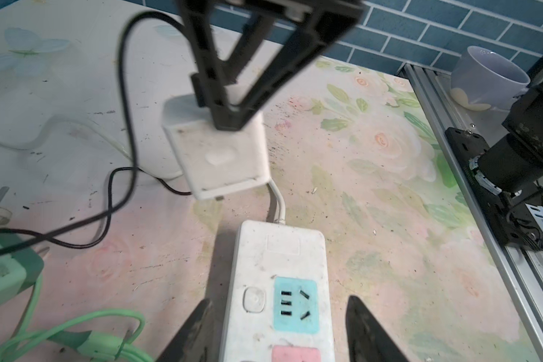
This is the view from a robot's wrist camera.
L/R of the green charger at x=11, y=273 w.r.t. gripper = left
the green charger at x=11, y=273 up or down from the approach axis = down
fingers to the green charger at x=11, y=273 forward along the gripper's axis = 5.4 cm
